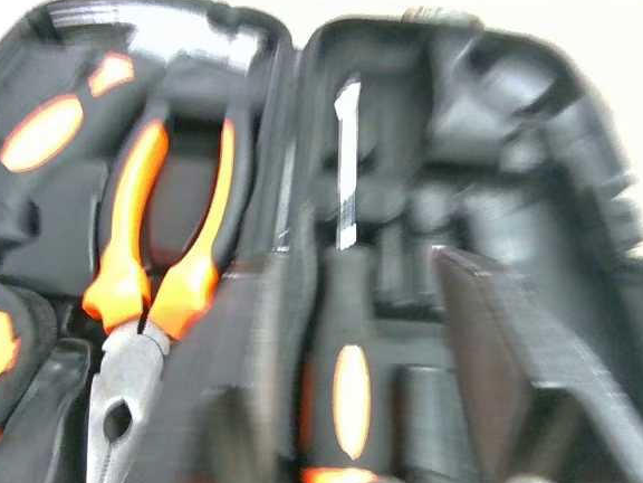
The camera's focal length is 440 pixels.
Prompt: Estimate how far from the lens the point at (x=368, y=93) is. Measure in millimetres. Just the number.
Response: 215

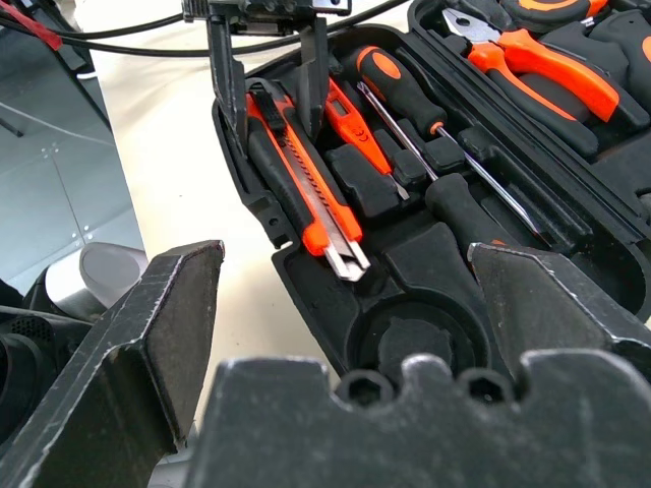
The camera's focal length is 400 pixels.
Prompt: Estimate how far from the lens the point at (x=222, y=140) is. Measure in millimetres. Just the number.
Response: 239

